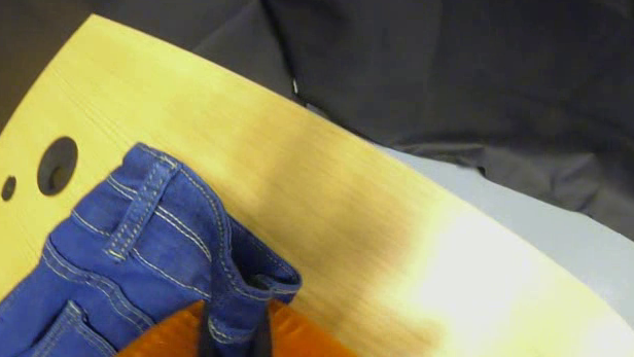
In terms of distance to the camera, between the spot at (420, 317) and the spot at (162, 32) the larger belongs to the spot at (162, 32).
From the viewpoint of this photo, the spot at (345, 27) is 0.434 m away.
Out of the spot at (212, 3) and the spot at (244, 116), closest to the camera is the spot at (244, 116).
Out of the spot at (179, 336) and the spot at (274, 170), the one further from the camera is the spot at (274, 170).
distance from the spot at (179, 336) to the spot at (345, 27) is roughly 0.468 m
